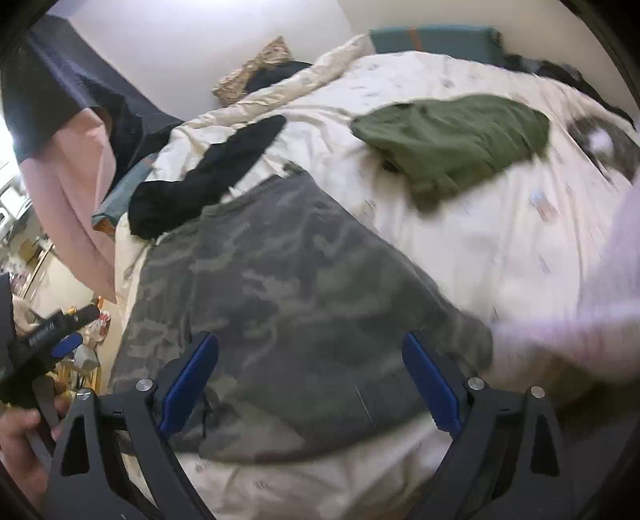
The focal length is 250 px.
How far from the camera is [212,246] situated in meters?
0.413

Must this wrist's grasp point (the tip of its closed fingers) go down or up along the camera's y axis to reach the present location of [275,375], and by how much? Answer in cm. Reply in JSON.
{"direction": "down", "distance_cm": 6.6}

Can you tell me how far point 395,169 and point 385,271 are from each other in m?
0.217

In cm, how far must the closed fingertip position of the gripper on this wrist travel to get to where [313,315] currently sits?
11.1

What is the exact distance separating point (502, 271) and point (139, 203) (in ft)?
2.689

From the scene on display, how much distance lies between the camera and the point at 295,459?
16.5cm

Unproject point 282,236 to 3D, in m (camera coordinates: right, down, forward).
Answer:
(-0.042, -0.044, 0.358)

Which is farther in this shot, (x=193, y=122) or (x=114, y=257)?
(x=193, y=122)

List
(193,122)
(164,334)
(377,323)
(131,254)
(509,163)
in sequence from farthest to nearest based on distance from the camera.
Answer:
1. (193,122)
2. (131,254)
3. (164,334)
4. (509,163)
5. (377,323)

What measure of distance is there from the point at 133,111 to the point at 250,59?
877 millimetres

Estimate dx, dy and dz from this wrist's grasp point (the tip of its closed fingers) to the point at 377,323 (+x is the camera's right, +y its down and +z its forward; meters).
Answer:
(0.056, 0.012, 0.073)

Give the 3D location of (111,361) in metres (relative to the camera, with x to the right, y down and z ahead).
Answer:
(-1.451, 0.691, 1.246)

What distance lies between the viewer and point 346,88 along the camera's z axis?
30.32 inches

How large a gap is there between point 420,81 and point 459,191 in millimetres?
613

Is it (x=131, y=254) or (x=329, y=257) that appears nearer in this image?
(x=329, y=257)

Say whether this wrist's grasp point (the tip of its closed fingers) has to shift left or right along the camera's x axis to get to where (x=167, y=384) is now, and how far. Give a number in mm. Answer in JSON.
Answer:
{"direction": "left", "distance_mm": 53}

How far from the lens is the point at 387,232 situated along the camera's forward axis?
11.48 inches

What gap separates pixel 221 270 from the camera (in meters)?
0.358

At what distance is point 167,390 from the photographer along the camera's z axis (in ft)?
0.223

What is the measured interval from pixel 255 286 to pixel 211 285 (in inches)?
3.25

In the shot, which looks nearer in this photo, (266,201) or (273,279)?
(273,279)

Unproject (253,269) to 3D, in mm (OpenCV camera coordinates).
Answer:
(-79, 4, 333)

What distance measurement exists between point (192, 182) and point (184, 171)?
1.071 feet

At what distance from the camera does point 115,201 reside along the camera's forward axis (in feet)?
1.869

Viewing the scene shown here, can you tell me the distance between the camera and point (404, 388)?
16.1 cm

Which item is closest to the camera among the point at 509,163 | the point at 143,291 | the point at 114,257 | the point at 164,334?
the point at 509,163

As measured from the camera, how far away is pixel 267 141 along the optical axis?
25.76 inches
